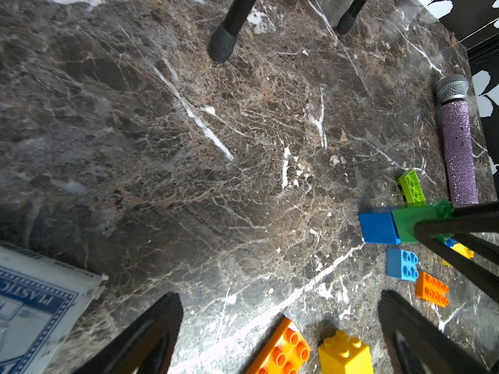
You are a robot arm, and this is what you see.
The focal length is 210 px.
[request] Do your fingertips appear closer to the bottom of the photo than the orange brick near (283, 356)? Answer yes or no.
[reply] no
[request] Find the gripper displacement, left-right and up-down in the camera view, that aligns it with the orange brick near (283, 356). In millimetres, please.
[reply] right by 5mm and down by 97mm
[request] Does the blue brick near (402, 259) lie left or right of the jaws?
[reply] right
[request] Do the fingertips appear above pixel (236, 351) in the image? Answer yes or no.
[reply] yes
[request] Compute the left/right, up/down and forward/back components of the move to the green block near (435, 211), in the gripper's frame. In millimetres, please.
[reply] right by 144mm, down by 21mm and forward by 95mm
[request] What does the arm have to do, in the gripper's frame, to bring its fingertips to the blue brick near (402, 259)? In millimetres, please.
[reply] right by 151mm, down by 105mm and forward by 123mm
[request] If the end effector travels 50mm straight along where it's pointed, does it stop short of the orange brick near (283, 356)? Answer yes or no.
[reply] no
